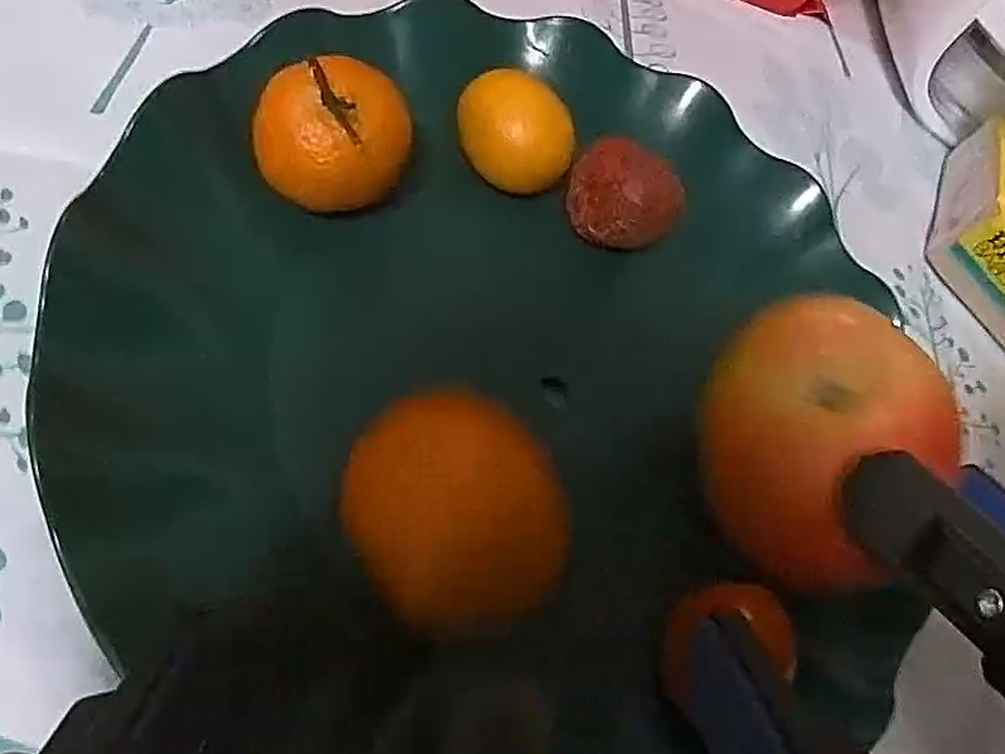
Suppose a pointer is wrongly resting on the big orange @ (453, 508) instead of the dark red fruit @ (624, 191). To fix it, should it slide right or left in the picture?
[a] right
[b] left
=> a
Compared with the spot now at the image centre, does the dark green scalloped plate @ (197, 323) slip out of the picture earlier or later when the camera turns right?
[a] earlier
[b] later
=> a
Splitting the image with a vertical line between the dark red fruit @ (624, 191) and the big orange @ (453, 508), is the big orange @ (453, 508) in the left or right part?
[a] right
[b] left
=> b
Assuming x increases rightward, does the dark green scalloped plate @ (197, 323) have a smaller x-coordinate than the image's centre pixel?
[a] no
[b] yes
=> b
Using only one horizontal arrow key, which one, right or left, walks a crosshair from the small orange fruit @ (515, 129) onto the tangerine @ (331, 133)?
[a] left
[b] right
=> a
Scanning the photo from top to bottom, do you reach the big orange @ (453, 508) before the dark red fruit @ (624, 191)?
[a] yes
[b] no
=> b
